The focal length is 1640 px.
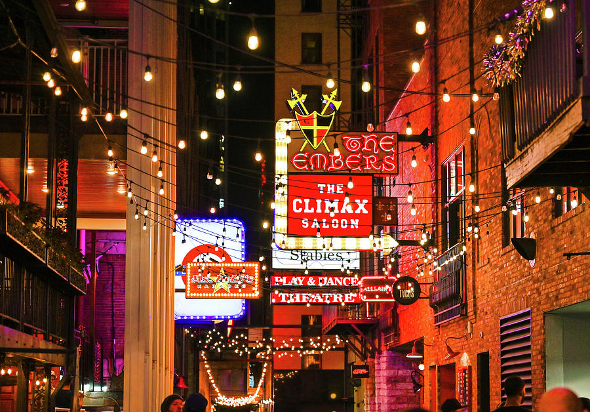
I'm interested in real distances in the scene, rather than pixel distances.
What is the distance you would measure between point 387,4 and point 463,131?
25170 mm

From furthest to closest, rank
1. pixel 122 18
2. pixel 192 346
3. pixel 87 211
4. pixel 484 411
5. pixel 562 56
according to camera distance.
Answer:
pixel 192 346, pixel 87 211, pixel 122 18, pixel 484 411, pixel 562 56

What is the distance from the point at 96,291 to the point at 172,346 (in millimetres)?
10577

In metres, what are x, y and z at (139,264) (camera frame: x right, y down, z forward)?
(-2.73, 1.02, 28.77)

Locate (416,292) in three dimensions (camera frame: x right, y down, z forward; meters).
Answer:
(2.76, 1.97, 37.28)

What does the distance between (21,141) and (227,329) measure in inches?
1891

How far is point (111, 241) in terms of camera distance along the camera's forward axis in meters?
54.9

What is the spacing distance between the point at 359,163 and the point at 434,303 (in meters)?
4.37

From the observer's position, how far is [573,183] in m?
17.9

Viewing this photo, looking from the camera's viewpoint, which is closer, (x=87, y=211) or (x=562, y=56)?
(x=562, y=56)

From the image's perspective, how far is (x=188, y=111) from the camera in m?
59.0

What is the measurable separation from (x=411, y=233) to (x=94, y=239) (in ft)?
33.7

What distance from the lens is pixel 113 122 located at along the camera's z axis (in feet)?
105

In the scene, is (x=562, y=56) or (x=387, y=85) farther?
(x=387, y=85)

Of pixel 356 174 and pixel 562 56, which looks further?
pixel 356 174

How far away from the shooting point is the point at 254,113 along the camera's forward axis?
78.5 metres

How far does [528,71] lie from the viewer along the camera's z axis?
1692cm

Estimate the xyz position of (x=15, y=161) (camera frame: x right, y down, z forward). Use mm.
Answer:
(-5665, -897, 33250)

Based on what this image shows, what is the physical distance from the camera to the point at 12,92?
27.7 metres

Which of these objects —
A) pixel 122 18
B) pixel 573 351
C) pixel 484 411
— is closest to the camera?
pixel 573 351

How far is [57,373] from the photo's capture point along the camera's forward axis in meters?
40.7

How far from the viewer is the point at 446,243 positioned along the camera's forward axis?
35469 millimetres

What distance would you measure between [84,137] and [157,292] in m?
3.59
